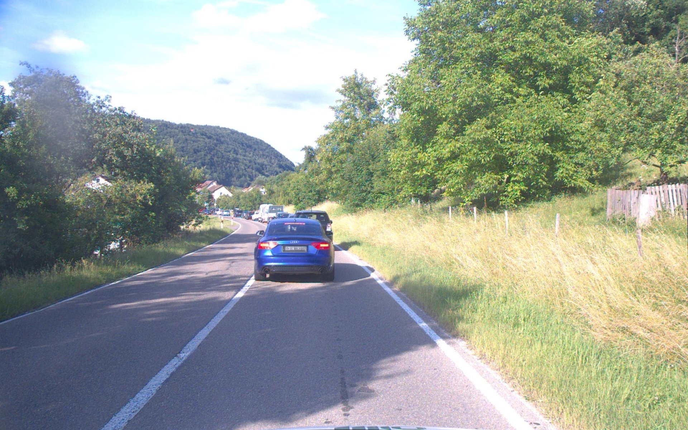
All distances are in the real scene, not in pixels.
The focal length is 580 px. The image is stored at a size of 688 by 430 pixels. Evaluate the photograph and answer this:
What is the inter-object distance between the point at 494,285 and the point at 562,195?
51.5 ft

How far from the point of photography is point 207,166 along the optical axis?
33124 millimetres

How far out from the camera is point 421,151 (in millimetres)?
26827

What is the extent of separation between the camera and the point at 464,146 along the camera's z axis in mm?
23372

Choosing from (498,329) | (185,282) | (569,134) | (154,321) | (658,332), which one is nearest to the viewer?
(658,332)

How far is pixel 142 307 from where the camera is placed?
9316 mm

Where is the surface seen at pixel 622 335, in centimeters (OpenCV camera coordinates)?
(296, 128, 627)

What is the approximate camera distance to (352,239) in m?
28.9

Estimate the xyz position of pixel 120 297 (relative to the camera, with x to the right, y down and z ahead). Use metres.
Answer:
(-4.20, 1.50, 10.59)

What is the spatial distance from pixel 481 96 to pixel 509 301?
1500 cm

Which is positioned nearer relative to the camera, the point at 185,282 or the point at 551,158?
the point at 185,282

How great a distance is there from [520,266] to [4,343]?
8.37m

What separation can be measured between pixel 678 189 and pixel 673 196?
20 centimetres

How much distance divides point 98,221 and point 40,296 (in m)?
9.57

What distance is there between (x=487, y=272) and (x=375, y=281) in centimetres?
265

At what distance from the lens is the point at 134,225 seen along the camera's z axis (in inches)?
980

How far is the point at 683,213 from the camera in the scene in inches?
617

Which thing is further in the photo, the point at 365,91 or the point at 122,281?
the point at 365,91

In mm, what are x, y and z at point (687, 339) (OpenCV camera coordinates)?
(3258, 1178, 5584)

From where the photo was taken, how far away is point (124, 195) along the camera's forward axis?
811 inches

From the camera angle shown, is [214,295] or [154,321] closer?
[154,321]

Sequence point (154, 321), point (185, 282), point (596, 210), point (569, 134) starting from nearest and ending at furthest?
point (154, 321) < point (185, 282) < point (596, 210) < point (569, 134)

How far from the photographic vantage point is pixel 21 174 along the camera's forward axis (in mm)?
14271
